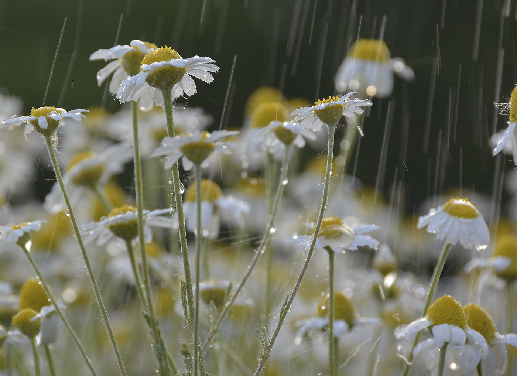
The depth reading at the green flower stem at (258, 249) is seventeen centimetres.
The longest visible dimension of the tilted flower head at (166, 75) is two centimetres.
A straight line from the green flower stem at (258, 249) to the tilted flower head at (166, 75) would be four centimetres long.
